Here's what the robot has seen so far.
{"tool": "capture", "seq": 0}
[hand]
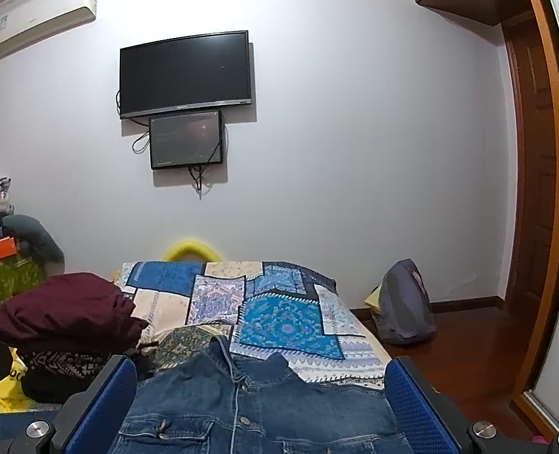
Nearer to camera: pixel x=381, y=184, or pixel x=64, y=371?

pixel x=64, y=371

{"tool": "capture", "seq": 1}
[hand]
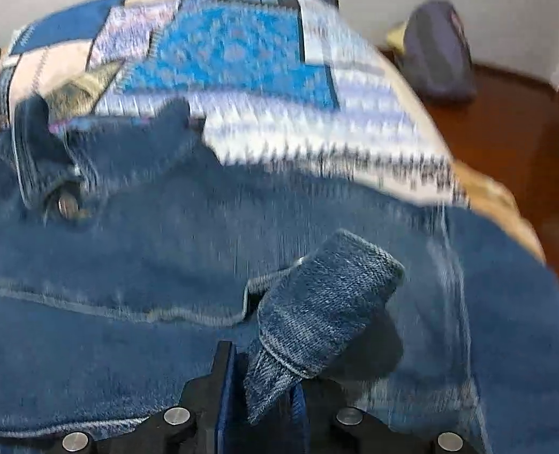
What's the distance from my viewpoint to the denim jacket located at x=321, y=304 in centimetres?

9

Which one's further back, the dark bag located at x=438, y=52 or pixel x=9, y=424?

dark bag located at x=438, y=52

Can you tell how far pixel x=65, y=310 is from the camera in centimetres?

16

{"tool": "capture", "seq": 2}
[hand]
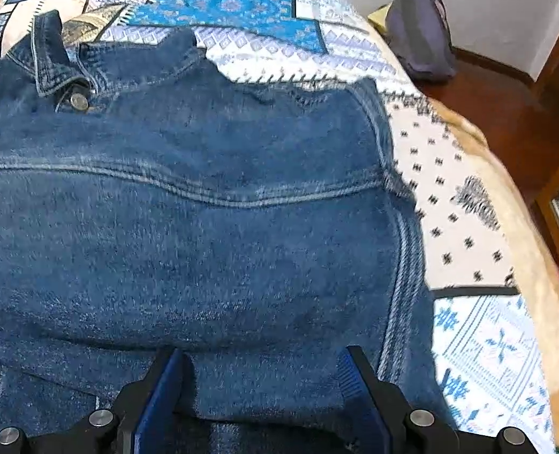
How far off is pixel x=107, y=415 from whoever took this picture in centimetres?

6

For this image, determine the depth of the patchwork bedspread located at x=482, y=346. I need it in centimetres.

14

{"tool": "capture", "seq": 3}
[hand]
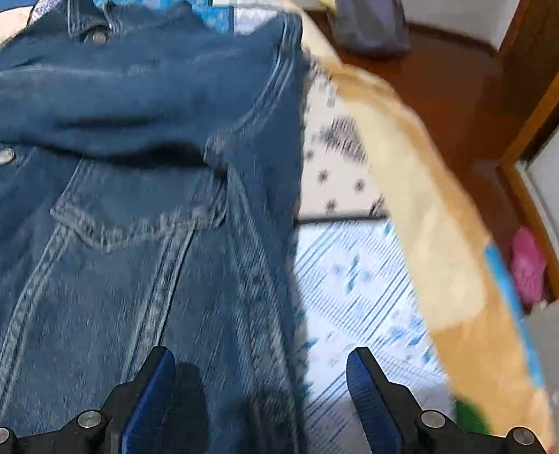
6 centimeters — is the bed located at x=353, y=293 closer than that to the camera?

No.

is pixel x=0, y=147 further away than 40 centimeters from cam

No.

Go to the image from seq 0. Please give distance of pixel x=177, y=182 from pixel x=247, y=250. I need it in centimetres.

54

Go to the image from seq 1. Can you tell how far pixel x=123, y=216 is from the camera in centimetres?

21

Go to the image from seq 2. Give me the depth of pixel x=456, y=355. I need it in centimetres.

14

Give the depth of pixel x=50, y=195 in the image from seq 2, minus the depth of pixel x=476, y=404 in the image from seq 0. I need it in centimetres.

-93

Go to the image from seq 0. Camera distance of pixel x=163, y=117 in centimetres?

162

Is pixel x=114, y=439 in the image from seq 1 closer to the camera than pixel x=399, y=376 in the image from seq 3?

Yes.

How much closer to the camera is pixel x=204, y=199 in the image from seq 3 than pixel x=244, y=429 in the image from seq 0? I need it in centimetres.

21

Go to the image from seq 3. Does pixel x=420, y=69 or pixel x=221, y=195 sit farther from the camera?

pixel x=420, y=69

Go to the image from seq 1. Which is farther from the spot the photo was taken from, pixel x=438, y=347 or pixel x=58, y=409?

pixel x=438, y=347

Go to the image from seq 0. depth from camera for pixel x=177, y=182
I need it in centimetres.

175

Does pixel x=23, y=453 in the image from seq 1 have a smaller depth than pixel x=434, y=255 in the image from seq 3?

Yes.

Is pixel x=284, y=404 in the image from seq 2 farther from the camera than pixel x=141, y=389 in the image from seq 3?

Yes.

